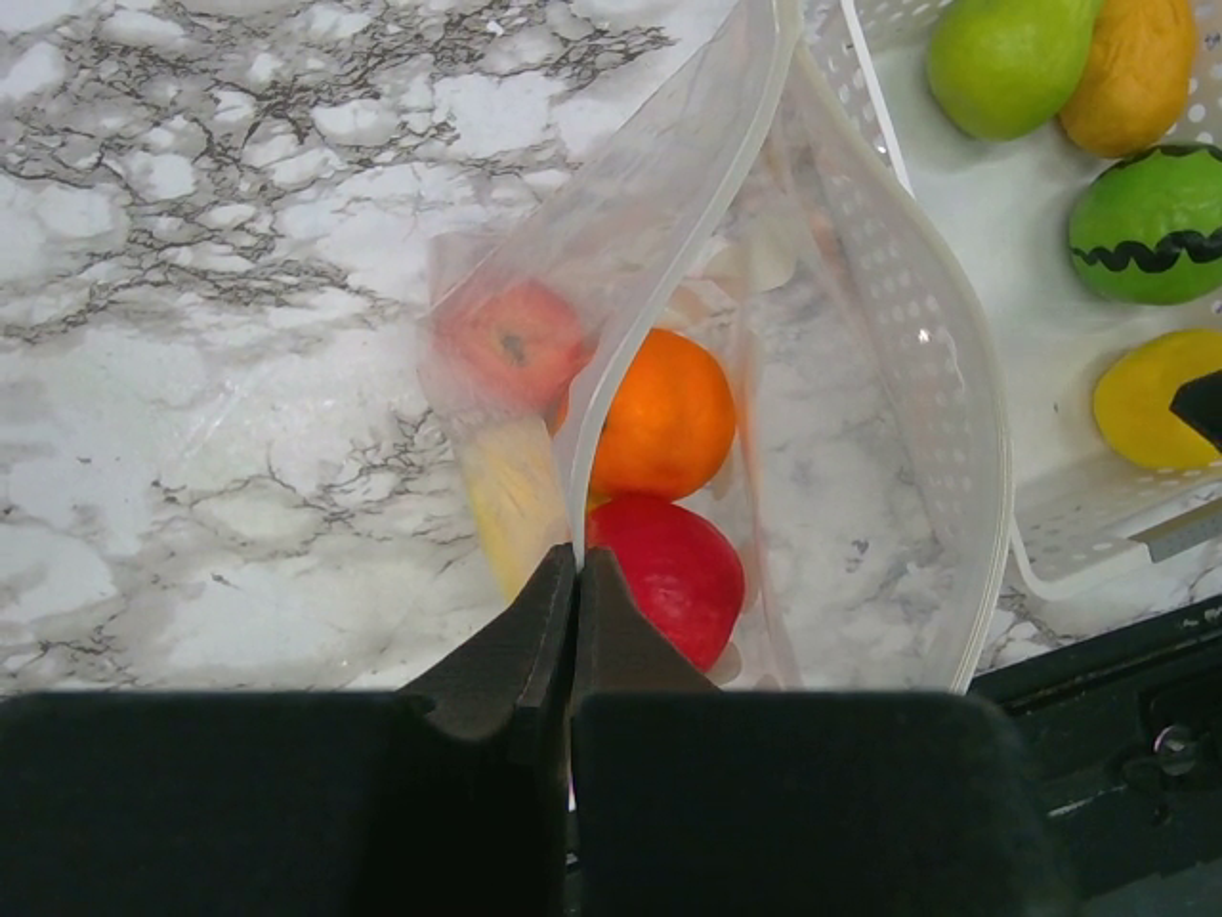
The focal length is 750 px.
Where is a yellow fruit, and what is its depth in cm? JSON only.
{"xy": [1135, 392], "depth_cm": 38.8}
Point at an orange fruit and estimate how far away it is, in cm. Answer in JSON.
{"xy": [669, 430], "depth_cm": 29.6}
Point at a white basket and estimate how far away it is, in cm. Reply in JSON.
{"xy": [1096, 516], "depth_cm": 38.8}
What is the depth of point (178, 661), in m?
0.361
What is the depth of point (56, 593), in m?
0.352
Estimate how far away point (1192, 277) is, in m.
0.359
